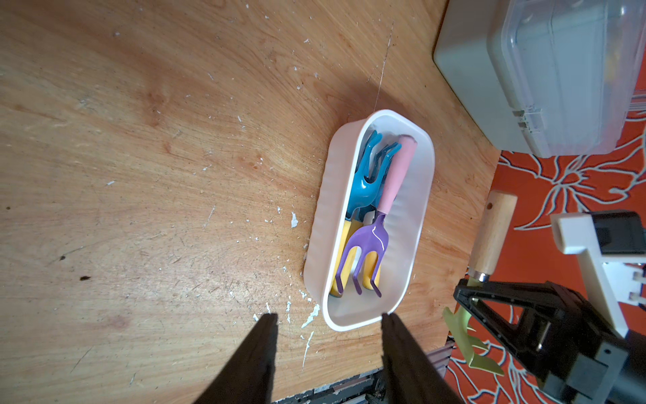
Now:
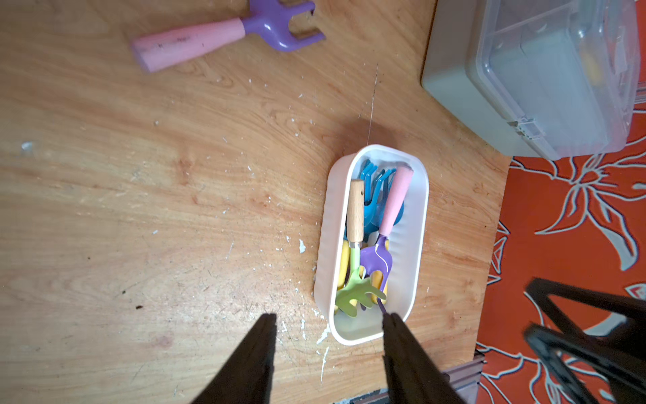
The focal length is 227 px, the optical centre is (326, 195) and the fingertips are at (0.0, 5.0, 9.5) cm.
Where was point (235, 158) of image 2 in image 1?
[222, 103]
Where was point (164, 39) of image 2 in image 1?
out of view
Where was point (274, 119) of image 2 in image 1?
[273, 62]
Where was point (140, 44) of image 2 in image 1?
out of view
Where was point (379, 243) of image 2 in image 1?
[376, 224]
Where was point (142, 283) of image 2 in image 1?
[89, 247]
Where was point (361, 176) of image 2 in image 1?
[365, 148]
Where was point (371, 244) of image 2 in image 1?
[368, 224]
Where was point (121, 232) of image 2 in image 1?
[61, 178]
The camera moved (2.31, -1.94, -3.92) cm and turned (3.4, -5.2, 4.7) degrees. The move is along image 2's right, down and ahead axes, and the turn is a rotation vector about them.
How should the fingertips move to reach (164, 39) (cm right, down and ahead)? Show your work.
Same point in image 1: out of view, so can't triangulate
Depth ~ 20.0 cm
Right of the camera ~ -14.4 cm
Down from the camera ~ -12.9 cm
From the fingertips = (right, down, depth) - fingertips = (-14.4, -12.9, 20.0) - (0.0, 5.0, 9.5) = (-14.4, -17.9, 10.5) cm
Would closing now pinch that exact spot? no
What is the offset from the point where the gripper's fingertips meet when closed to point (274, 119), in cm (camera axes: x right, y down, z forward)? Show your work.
Same point in image 1: (273, 62)
Lens distortion: small, but non-square pixels can throw off triangulation
Depth ~ 28.1 cm
Right of the camera ~ -6.5 cm
Down from the camera ~ -8.9 cm
From the fingertips = (right, down, depth) - fingertips = (-6.5, -8.9, 28.1) - (0.0, 5.0, 9.5) = (-6.5, -13.9, 18.6) cm
Would closing now pinch that exact spot? no
